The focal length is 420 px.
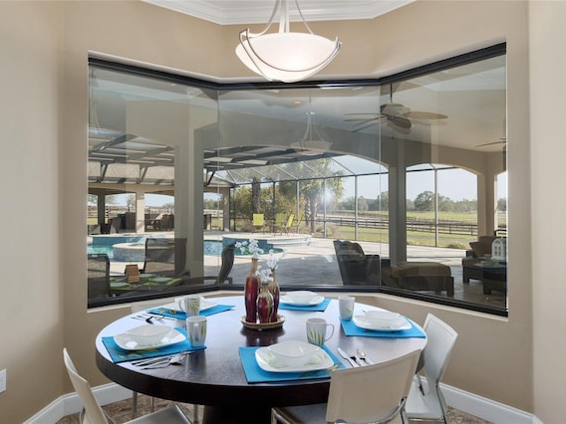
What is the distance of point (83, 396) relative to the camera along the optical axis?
1.55m

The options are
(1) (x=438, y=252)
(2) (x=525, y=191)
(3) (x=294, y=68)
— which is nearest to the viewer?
(3) (x=294, y=68)

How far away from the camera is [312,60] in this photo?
2.28 m

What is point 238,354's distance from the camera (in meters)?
1.76

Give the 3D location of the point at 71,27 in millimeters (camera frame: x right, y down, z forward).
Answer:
(-1495, -1305, 2953)

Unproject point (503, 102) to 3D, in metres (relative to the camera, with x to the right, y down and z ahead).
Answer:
(1.57, -0.78, 2.96)

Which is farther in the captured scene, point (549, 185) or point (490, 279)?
point (490, 279)

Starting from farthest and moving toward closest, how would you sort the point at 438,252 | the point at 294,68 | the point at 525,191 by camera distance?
the point at 438,252, the point at 525,191, the point at 294,68

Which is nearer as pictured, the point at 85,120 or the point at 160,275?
the point at 85,120

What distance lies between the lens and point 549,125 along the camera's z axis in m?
2.50

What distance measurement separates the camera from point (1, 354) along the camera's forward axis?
7.79 ft

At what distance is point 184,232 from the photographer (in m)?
3.73

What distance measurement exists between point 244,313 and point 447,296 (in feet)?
5.73

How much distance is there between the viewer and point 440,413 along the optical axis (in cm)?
199

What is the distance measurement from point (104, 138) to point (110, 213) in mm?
580

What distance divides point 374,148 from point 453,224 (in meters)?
0.97

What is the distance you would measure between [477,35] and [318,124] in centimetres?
144

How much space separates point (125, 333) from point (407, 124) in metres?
2.78

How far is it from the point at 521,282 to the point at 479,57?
1.64 metres

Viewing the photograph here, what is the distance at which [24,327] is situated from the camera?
2555 mm

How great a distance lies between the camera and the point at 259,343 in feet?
6.20

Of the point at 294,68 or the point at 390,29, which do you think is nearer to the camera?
the point at 294,68

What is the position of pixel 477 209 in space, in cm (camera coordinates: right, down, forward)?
(147, -2, 315)
